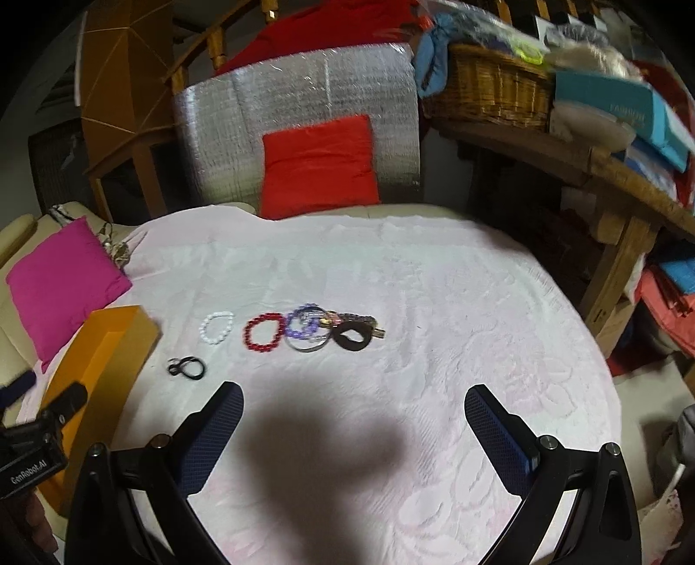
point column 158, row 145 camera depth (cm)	74.6
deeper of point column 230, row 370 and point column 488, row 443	point column 230, row 370
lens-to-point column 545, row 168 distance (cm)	32.4
